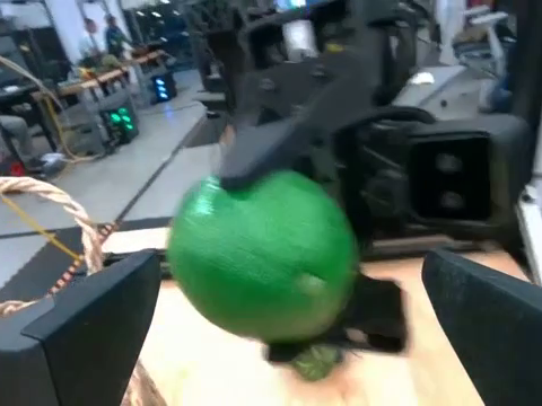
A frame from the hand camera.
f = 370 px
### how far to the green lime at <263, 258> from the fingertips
10 mm.

